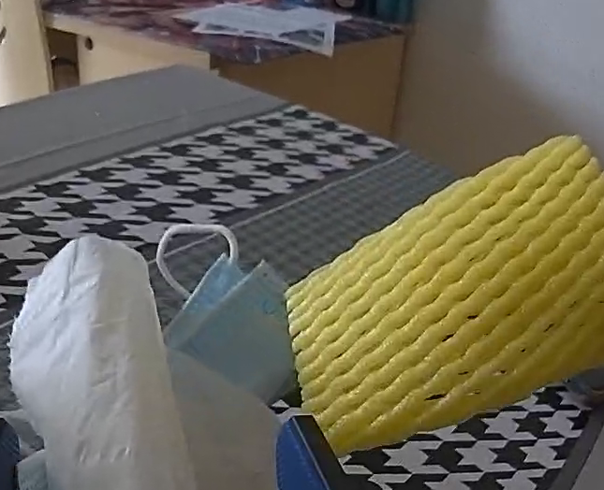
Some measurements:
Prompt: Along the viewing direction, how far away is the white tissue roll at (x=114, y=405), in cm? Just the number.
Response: 12.3

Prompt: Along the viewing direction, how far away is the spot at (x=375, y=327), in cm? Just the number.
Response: 15.0

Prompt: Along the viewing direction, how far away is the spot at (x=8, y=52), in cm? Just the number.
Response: 100.1

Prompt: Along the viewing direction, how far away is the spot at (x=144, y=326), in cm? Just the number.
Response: 14.4

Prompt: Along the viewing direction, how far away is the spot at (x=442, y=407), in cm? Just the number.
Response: 13.5

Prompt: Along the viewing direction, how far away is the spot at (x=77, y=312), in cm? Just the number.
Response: 14.7

